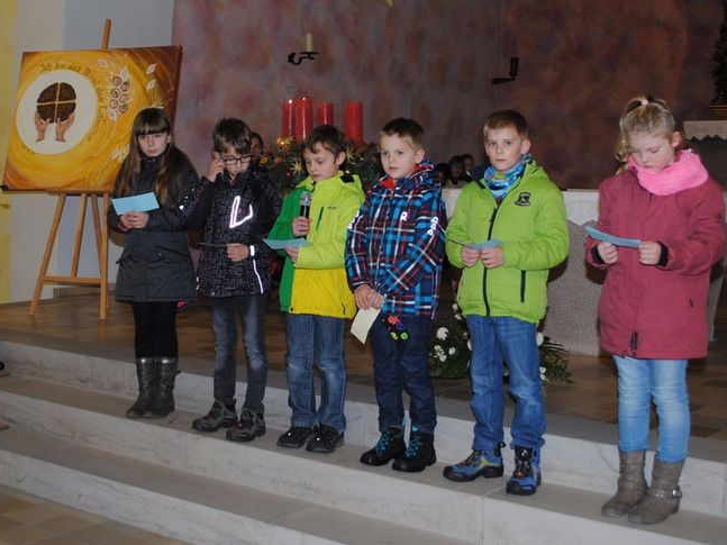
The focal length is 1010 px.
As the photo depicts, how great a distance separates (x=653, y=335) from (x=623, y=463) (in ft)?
1.39

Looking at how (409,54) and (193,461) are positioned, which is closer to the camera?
(193,461)

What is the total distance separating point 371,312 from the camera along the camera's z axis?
332cm

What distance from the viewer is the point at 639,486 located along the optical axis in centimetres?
298

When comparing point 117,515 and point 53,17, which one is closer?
point 117,515

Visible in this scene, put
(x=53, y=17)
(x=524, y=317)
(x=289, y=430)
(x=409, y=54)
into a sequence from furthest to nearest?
1. (x=409, y=54)
2. (x=53, y=17)
3. (x=289, y=430)
4. (x=524, y=317)

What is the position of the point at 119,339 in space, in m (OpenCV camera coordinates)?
(-1.30, 0.36, 5.37)

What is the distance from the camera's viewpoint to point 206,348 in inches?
204

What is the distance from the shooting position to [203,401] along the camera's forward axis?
441 centimetres

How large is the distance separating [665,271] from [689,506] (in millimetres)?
745

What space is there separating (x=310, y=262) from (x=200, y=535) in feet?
3.49

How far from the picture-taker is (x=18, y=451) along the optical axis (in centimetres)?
438

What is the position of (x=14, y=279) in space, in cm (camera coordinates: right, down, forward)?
(-268, 5, 772)

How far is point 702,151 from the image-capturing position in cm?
890

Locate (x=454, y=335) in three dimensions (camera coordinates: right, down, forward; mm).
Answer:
(411, 284, 4548)

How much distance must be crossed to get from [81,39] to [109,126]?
1.23 m

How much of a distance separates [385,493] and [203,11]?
5381 mm

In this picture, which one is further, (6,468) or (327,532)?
(6,468)

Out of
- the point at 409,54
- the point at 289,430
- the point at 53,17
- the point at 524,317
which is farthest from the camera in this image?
the point at 409,54

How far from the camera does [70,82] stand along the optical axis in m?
6.49

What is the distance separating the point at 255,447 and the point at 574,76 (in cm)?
800

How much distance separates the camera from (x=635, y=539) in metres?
2.83

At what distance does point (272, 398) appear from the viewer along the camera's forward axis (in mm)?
4132
